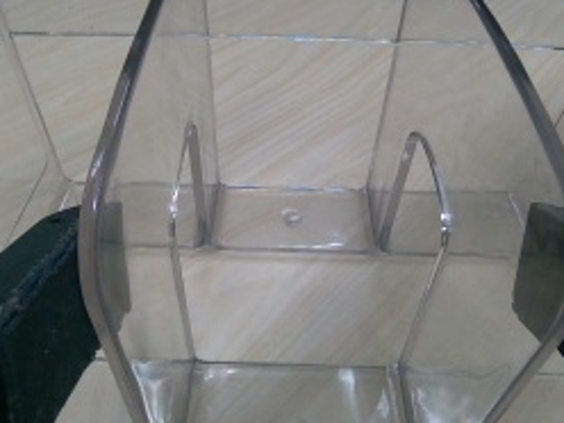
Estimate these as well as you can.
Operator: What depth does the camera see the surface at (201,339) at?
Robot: Close to 0.197 metres.
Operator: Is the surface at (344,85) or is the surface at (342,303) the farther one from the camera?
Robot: Farther: the surface at (344,85)
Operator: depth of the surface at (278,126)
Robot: Roughly 0.289 metres.
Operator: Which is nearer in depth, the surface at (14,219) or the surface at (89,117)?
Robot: Should be the surface at (14,219).
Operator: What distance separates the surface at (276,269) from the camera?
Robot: Looks like 0.221 metres.
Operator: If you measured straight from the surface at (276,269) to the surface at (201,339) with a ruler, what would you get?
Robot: 0.045 metres or so.
